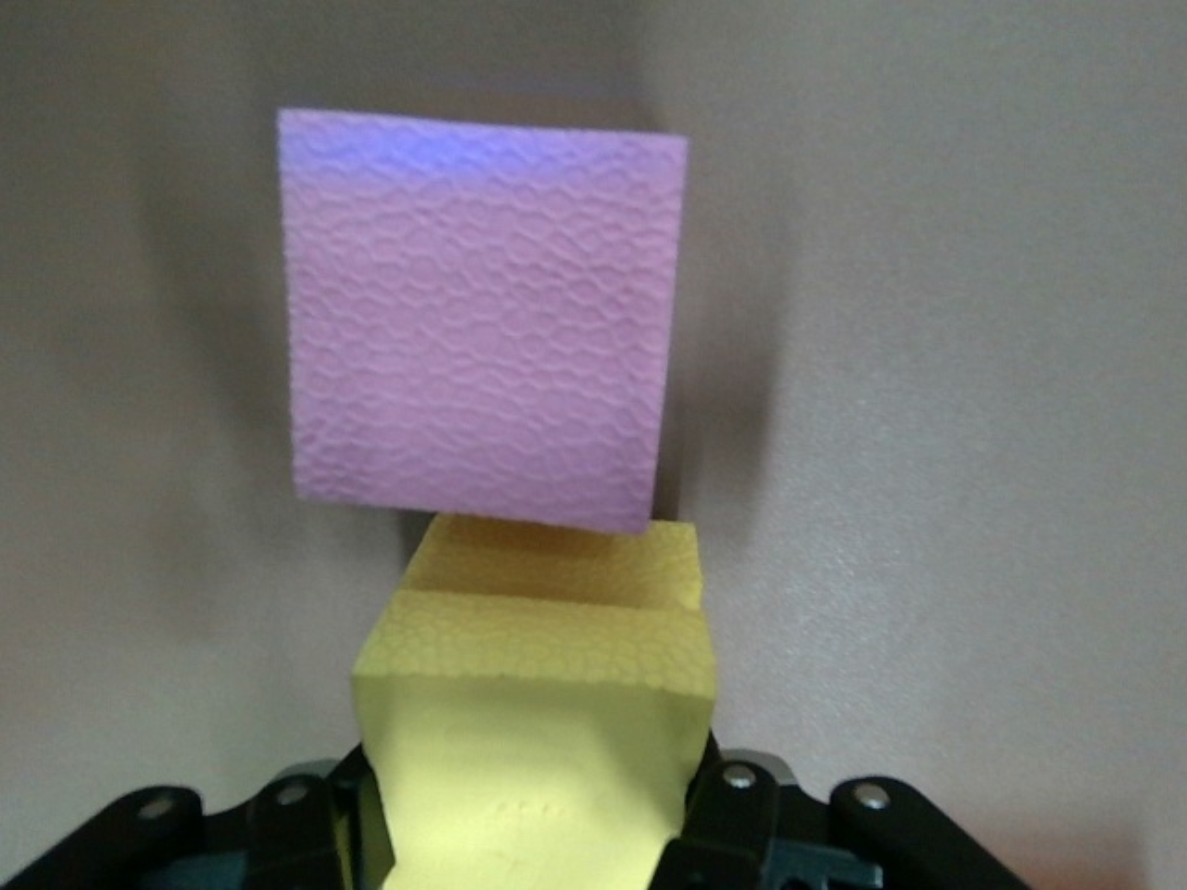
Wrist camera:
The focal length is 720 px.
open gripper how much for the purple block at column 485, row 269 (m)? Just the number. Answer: 0.056
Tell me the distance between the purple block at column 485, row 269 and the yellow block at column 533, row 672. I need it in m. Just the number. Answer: 0.061
